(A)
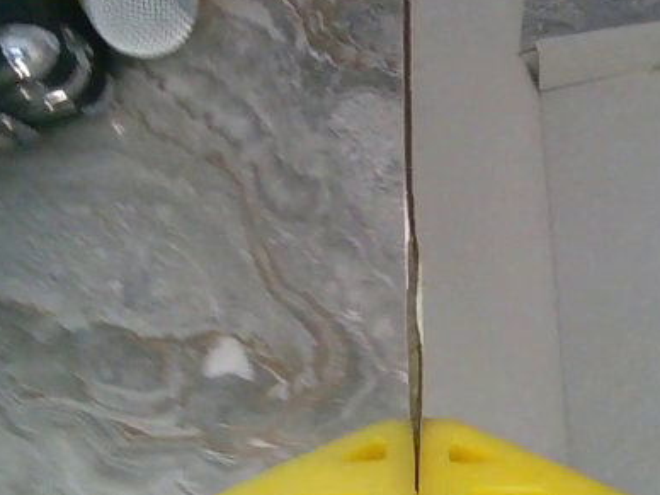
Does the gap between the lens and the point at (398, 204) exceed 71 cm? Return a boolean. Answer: false
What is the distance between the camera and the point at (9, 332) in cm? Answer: ~32.7 cm
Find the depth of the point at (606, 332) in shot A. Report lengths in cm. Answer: ~24.7 cm
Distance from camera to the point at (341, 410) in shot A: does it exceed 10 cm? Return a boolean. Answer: true
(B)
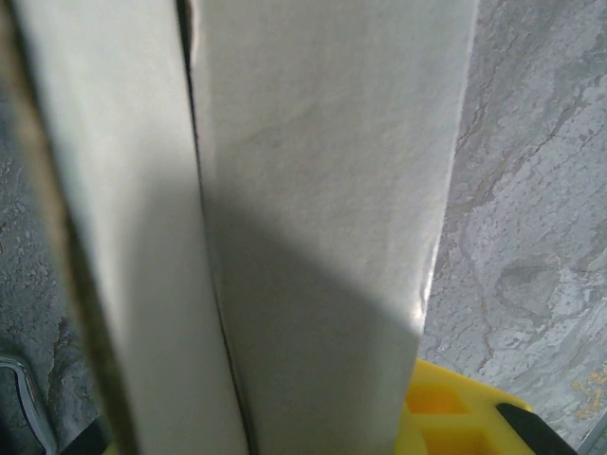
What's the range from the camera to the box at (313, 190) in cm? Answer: ~5.3 cm
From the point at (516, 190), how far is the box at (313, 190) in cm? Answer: ~14.7 cm
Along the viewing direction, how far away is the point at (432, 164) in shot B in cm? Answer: ~5.2 cm
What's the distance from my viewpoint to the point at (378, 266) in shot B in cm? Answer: ~5.4 cm
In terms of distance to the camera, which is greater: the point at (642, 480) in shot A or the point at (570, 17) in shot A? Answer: the point at (570, 17) in shot A
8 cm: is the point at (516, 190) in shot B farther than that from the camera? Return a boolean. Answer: true
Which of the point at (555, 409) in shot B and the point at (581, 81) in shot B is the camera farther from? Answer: the point at (555, 409) in shot B
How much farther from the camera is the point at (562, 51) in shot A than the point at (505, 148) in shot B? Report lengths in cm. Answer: 9.6 cm
